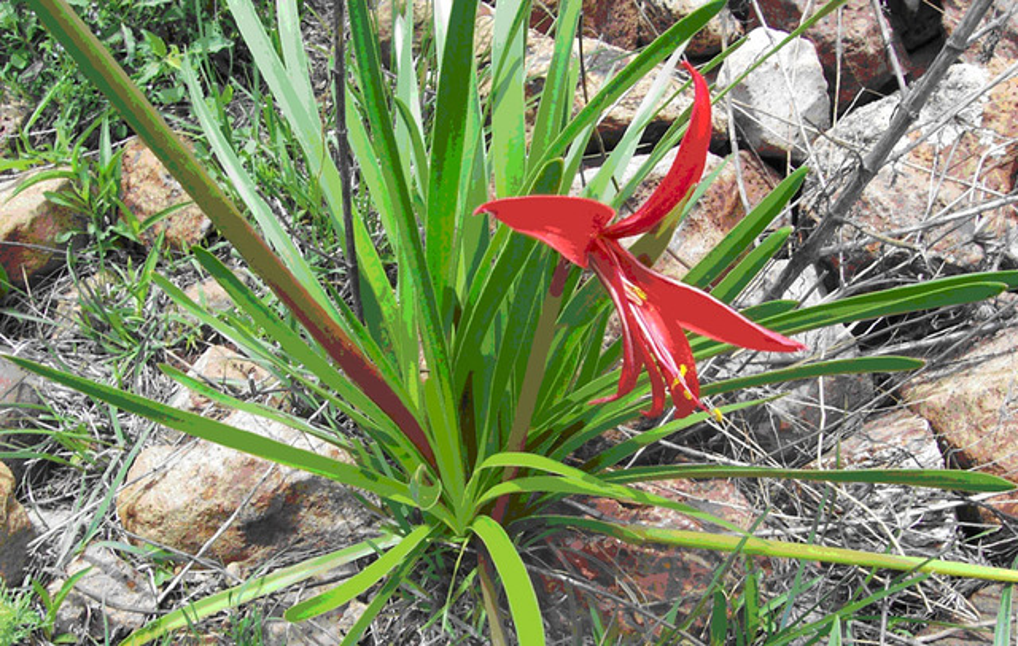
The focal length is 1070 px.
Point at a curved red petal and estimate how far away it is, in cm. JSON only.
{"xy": [699, 309], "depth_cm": 42.7}
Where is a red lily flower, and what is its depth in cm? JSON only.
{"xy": [640, 284], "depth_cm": 43.9}
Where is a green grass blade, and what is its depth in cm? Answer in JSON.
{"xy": [818, 474], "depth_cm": 58.0}
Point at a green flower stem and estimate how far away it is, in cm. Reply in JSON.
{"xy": [533, 376], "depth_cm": 52.7}
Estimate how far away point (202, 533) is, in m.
0.698
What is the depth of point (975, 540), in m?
0.769
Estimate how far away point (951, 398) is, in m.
0.796
